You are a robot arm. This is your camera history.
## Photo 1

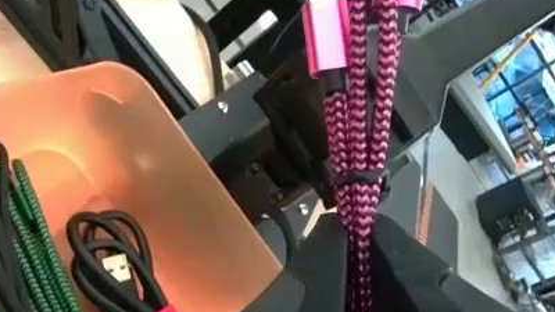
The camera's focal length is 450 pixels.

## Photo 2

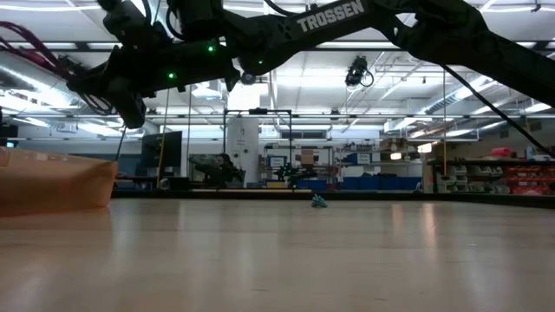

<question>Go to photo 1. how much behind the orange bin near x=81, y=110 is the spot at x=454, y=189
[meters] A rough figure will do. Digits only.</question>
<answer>4.09</answer>
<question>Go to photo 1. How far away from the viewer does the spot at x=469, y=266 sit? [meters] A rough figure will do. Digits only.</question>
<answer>3.47</answer>
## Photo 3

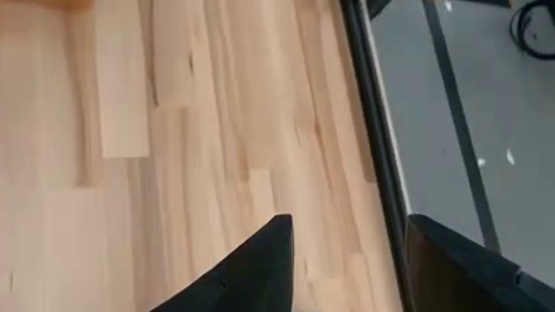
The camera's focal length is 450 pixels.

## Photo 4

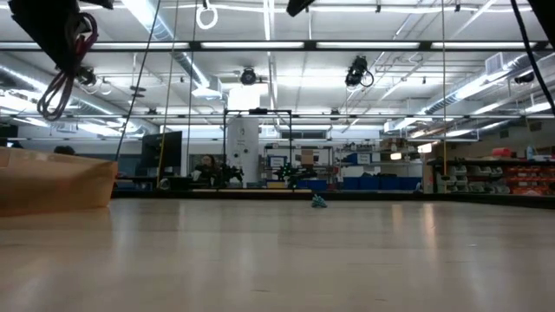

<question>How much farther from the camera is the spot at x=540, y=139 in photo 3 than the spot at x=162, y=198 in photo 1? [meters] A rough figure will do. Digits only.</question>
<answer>1.65</answer>
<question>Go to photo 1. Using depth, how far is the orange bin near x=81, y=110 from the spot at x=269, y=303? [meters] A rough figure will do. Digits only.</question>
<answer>0.20</answer>
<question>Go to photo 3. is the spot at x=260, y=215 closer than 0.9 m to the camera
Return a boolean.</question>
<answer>True</answer>
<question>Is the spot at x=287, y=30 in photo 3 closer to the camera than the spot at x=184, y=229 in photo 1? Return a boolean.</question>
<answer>False</answer>
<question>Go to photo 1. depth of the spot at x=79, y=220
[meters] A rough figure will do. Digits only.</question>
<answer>0.23</answer>
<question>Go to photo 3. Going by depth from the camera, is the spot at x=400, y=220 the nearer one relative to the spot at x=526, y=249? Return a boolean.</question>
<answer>True</answer>
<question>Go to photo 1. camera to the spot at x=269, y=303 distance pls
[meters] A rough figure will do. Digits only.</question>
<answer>0.06</answer>
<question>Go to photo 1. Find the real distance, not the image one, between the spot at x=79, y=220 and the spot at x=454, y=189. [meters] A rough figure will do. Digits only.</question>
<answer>4.51</answer>
